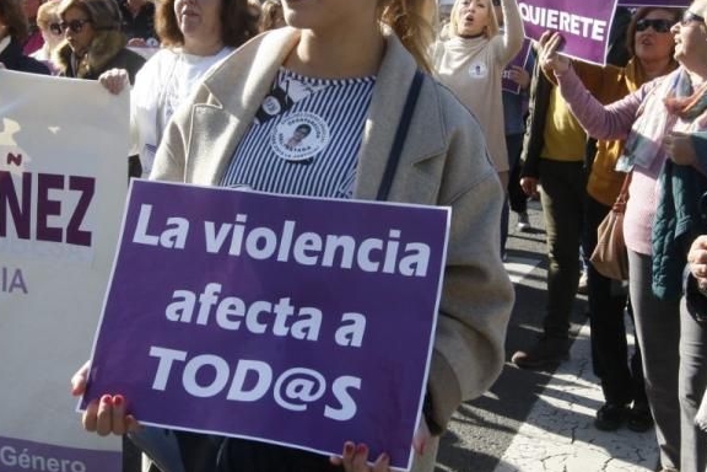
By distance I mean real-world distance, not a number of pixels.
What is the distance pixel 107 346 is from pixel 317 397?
0.41 metres

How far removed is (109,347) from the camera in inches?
79.8

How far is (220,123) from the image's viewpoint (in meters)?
2.24

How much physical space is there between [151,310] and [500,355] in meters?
0.66

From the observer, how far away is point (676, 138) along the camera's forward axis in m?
3.28

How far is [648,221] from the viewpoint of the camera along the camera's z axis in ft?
13.5

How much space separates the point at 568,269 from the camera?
19.4 ft

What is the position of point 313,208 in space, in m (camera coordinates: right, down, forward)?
(-0.07, -0.05, 1.96)

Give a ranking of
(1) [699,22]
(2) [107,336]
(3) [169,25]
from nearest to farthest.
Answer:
1. (2) [107,336]
2. (1) [699,22]
3. (3) [169,25]

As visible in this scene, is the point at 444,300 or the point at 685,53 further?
the point at 685,53

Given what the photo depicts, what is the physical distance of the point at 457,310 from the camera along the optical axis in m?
2.05

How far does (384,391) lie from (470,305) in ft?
0.86

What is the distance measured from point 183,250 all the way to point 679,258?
7.14ft

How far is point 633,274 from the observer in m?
4.22

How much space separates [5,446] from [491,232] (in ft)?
8.69

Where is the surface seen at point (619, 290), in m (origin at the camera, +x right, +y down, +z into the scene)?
(1.20, 0.24, 5.04)

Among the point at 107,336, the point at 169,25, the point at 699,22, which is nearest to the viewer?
the point at 107,336

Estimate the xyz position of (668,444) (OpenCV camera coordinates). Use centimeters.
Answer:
(119, 78, 426)

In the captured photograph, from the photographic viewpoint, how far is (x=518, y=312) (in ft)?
23.6

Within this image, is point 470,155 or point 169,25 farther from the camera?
point 169,25

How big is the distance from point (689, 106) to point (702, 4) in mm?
434

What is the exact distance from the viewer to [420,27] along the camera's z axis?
2338 mm

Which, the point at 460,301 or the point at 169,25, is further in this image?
the point at 169,25
